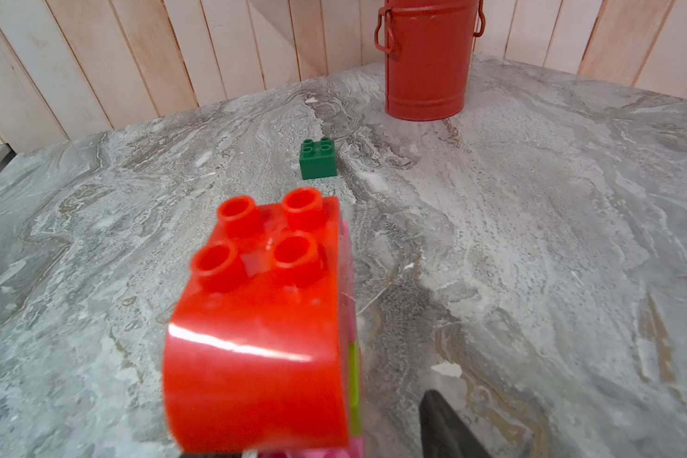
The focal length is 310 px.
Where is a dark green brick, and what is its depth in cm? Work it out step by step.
Location: (316, 159)
Edges: (315, 141), (320, 178)
Size in pixels = √((320 − 315)² + (178 − 141)²) = 37 px
True size ≈ 3.4 cm
Distance from the camera = focal length × true size ÷ size in pixels = 310 × 3.4 ÷ 37 = 28.5 cm
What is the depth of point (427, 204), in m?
0.24
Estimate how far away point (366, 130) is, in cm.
35.1
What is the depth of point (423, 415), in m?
0.09
